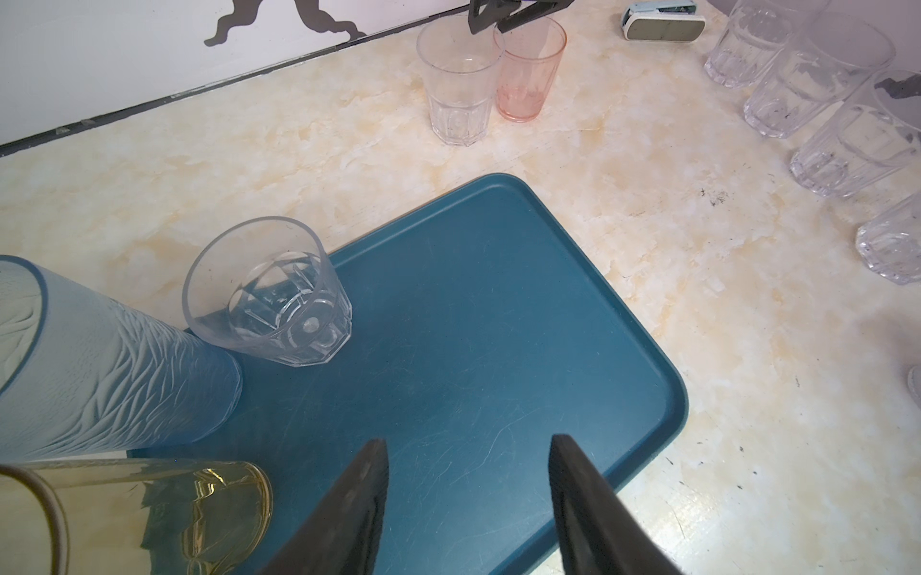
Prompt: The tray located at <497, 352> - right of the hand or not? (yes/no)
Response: Yes

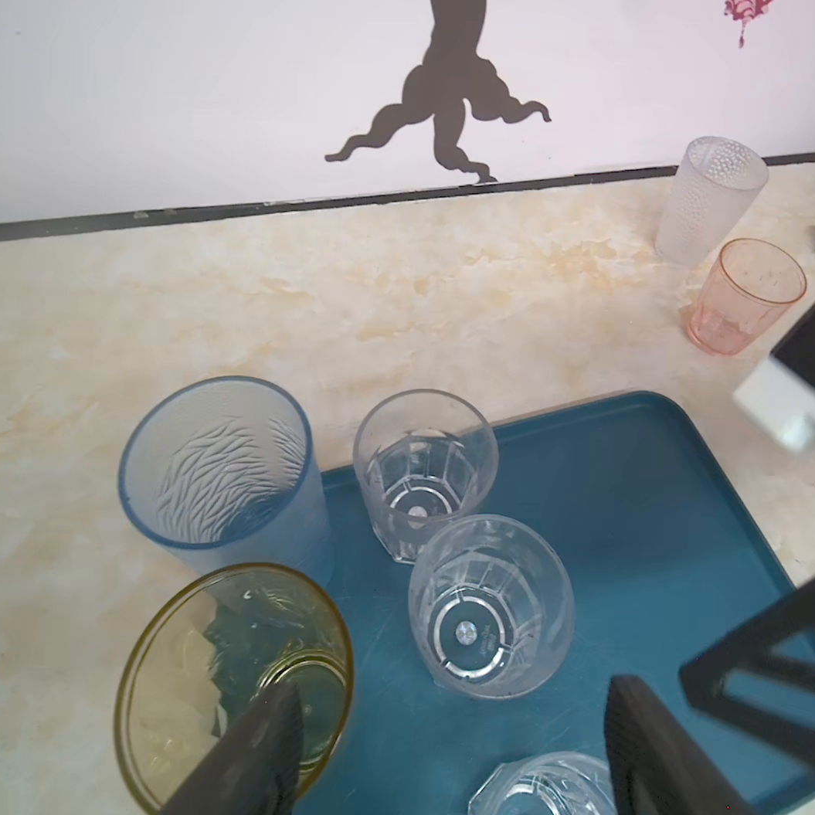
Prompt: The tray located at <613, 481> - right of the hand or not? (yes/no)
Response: Yes

